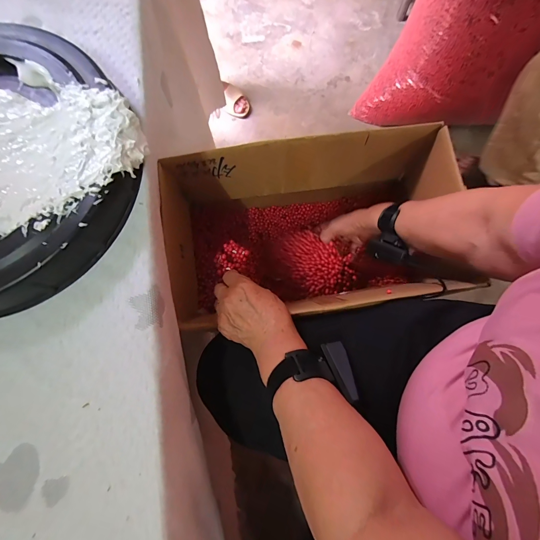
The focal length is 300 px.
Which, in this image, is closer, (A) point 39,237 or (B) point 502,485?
(B) point 502,485

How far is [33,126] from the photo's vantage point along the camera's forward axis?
0.896 feet

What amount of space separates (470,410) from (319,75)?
133.9cm

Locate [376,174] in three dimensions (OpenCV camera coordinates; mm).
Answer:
(191, -171, 545)

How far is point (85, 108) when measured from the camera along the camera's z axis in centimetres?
26.6

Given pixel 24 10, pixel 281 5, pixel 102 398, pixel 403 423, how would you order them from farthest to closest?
pixel 281 5
pixel 24 10
pixel 403 423
pixel 102 398

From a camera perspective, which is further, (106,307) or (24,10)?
(24,10)

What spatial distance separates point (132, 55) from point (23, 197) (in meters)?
0.196

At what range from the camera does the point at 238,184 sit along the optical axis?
0.526 metres

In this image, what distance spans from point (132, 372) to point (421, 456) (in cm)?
25.4

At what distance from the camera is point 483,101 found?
3.135 feet

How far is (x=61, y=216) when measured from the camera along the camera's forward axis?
0.809 ft

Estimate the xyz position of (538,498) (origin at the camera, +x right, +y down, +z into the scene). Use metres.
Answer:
(0.137, 0.117, 0.155)

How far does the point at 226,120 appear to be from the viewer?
1.140 m

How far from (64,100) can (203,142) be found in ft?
1.175

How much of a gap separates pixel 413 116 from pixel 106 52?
1002mm

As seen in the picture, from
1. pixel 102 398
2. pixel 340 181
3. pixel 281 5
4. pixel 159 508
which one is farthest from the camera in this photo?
pixel 281 5

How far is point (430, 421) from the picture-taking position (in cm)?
26.5

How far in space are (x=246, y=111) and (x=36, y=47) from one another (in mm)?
939

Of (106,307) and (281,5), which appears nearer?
(106,307)

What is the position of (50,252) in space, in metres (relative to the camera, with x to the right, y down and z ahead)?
(-0.173, -0.014, 0.241)

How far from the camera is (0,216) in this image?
0.257 m

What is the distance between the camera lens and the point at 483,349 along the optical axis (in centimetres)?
22.3
